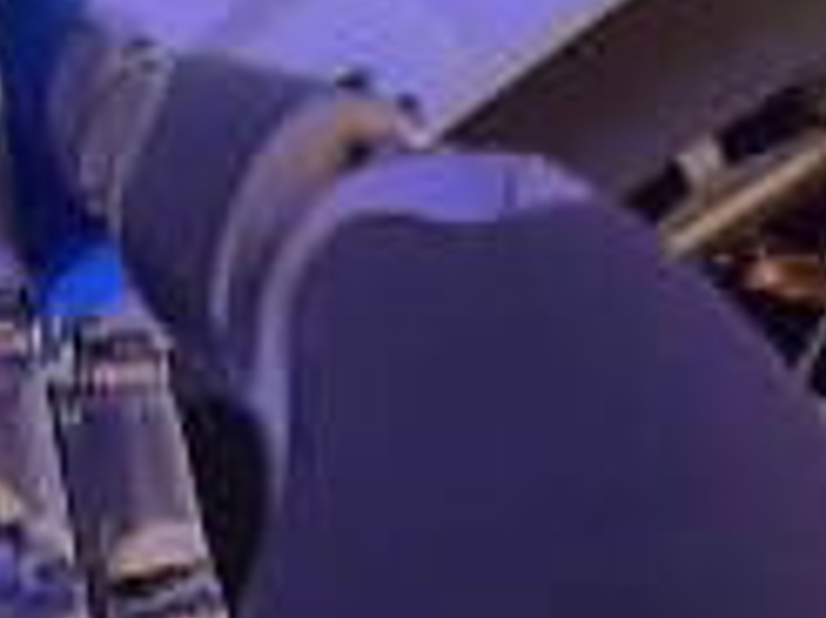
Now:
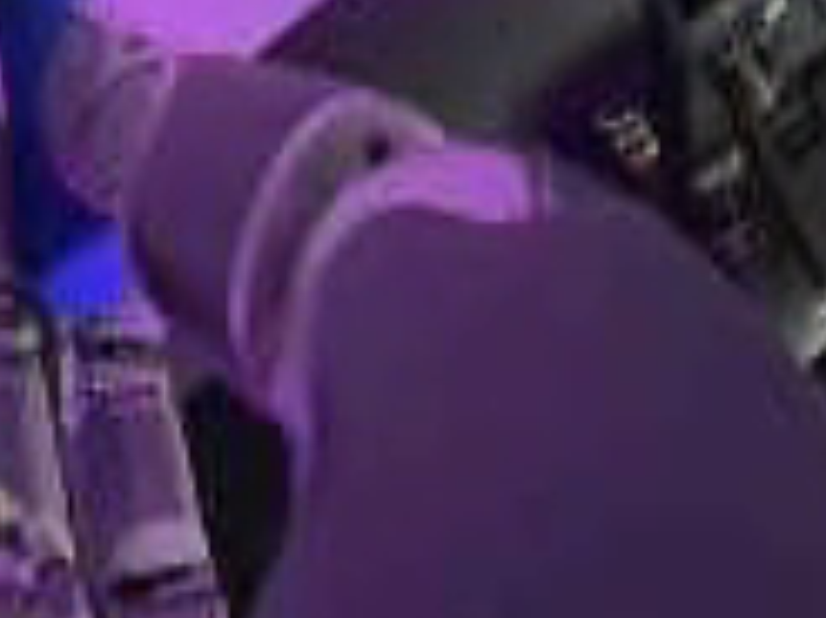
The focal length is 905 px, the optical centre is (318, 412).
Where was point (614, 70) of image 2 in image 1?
out of view
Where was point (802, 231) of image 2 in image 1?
out of view
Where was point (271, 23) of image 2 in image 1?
out of view
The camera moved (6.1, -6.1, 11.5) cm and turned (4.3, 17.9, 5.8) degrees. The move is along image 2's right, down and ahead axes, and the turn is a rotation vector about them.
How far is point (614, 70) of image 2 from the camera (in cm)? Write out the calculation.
Match in image 1: out of view, so can't triangulate
Estimated depth ~ 57.4 cm
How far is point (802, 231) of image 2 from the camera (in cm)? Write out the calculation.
Match in image 1: out of view, so can't triangulate
Estimated depth ~ 132.6 cm
